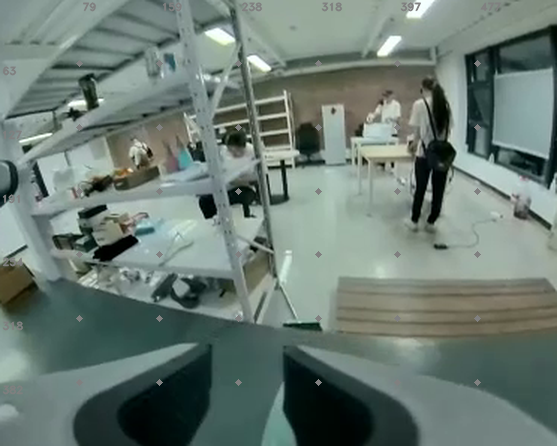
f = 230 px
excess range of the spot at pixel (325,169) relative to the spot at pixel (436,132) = 11.9 feet
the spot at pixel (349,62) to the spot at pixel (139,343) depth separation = 12.3 feet
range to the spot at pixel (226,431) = 2.0 feet
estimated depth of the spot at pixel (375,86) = 16.0 feet
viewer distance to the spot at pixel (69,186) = 4.6 feet
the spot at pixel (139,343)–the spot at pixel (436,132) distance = 9.1 feet
